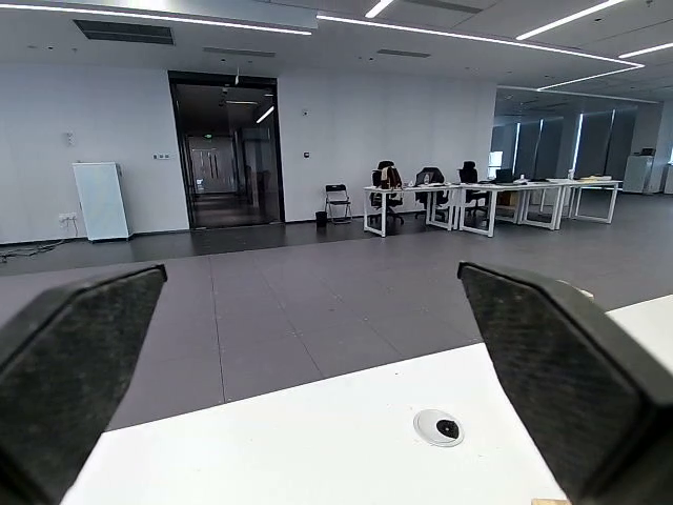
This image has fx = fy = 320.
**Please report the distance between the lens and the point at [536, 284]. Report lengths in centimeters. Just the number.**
6.4

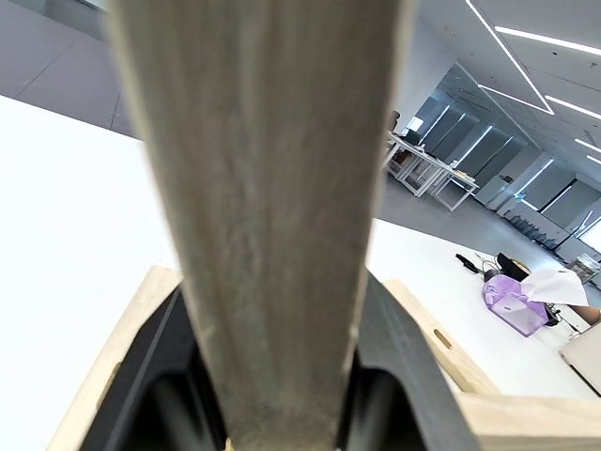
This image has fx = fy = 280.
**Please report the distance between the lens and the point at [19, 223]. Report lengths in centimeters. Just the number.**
23.5

